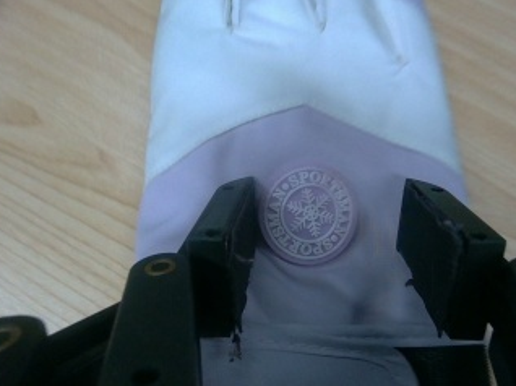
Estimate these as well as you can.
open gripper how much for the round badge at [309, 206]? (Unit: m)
0.025
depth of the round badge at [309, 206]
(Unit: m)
0.094
